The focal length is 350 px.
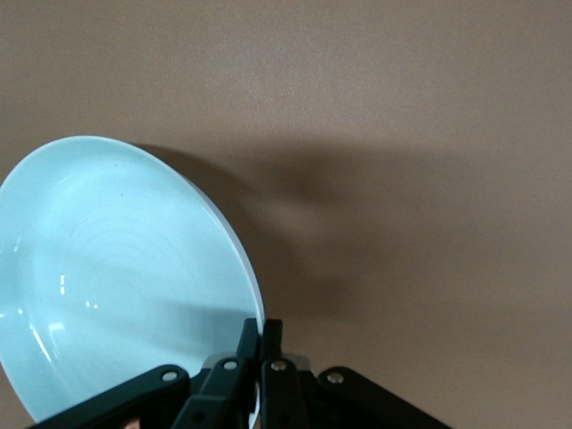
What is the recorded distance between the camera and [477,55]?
178 mm

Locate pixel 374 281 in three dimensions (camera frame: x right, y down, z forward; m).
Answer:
(0.053, 0.040, 0.211)

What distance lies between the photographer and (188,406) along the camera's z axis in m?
0.092

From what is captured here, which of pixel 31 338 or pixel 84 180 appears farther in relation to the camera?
pixel 31 338

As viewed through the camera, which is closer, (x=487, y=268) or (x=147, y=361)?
(x=147, y=361)

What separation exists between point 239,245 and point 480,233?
0.464 ft

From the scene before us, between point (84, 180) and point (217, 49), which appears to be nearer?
point (84, 180)

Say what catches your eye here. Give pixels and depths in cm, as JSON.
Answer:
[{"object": "plate", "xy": [126, 269], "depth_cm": 17.1}]

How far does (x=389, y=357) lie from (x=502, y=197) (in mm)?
120

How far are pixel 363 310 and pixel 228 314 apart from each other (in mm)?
92

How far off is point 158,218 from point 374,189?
116mm

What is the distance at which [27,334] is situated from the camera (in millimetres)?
182

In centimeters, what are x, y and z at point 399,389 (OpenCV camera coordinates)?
(7.4, 11.6, 22.9)

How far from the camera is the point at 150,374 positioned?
0.364ft

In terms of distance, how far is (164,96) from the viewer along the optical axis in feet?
0.626

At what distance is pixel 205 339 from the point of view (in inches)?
6.75

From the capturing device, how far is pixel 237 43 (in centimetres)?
18.2

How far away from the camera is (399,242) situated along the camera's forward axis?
204 mm
